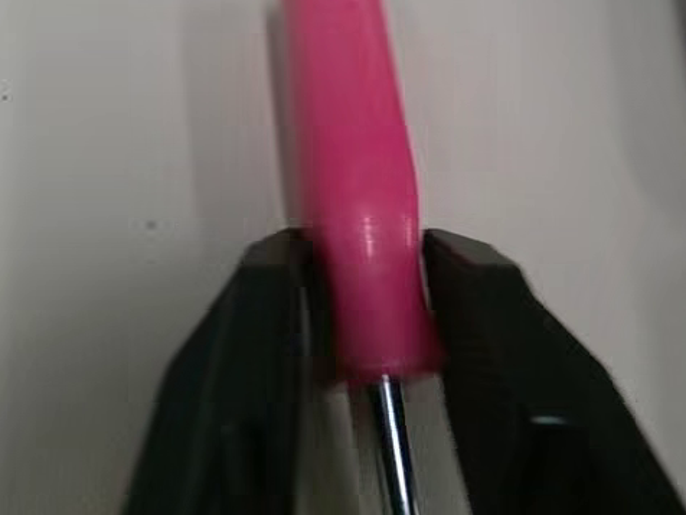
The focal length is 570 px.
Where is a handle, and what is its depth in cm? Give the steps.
Pixel: (359, 195)
Endpoints: (299, 171), (412, 154)
Size in the image = sqrt((412 - 299)^2 + (171 - 154)^2) = 114 px
Actual size: about 2.0 cm
Distance from the camera = focal length * actual size / size in the image = 570 * 2.0 / 114 = 10.0 cm
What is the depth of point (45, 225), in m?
0.103
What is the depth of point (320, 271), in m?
0.094
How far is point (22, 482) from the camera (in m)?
0.088
